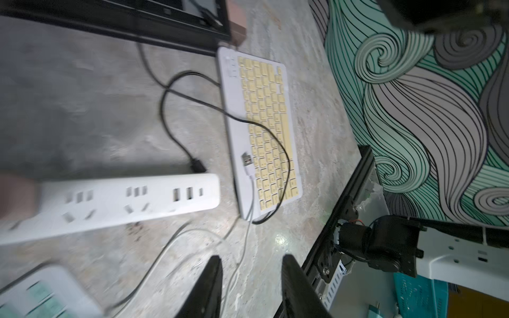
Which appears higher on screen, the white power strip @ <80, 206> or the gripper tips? the white power strip @ <80, 206>
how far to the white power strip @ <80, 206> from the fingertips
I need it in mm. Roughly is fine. 155 mm
